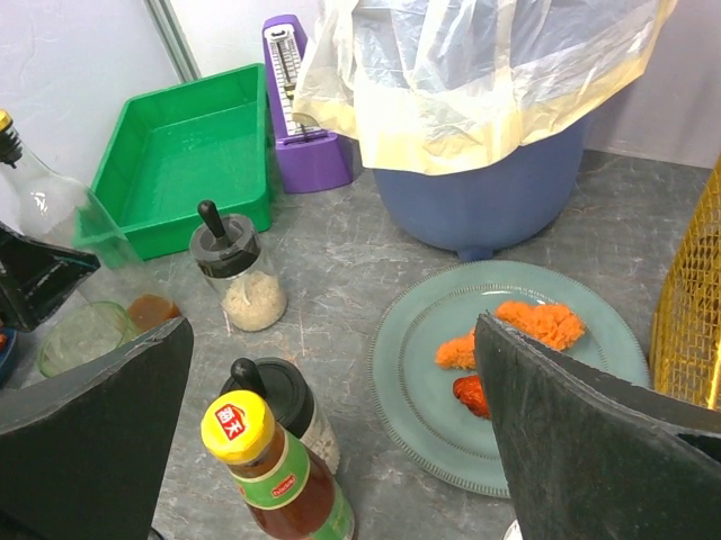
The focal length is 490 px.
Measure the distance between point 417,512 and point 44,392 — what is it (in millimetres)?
332

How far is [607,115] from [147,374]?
60.0 cm

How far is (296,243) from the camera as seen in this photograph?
57.8cm

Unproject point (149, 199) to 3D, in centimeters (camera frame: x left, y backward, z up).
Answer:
(30.9, -69.4, 10.3)

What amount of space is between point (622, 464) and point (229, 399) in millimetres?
189

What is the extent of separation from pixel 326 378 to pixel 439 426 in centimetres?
11.4

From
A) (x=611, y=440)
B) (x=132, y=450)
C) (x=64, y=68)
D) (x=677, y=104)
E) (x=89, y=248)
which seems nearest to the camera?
(x=611, y=440)

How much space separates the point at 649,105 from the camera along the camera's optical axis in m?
0.539

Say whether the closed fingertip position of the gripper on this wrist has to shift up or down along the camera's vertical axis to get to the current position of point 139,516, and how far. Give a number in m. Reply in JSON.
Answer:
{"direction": "down", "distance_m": 0.039}

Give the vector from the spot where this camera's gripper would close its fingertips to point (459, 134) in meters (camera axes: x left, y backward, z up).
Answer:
(-0.075, -0.181, 0.109)

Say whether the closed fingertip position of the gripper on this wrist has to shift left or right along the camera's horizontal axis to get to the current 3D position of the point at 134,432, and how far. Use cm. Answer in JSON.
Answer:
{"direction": "left", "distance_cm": 4.1}

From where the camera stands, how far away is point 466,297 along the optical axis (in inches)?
18.43

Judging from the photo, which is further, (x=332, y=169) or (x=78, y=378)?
(x=332, y=169)

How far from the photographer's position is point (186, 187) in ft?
2.287

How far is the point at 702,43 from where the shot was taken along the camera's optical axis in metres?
0.478

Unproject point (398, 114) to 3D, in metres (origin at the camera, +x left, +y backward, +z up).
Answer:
(-0.026, -0.339, 0.108)

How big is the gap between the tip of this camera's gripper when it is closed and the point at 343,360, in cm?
31.7

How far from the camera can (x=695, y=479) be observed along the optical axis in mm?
60

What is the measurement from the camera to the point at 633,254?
0.485 metres

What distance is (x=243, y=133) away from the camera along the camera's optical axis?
0.770m

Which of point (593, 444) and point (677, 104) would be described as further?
point (677, 104)

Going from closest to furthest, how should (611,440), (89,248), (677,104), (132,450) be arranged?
(611,440) → (132,450) → (89,248) → (677,104)

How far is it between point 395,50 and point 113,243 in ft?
0.967

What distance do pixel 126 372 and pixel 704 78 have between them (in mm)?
595

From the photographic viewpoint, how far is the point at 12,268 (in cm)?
31.6

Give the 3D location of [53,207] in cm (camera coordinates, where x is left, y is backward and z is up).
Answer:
(24.6, -37.5, 5.0)
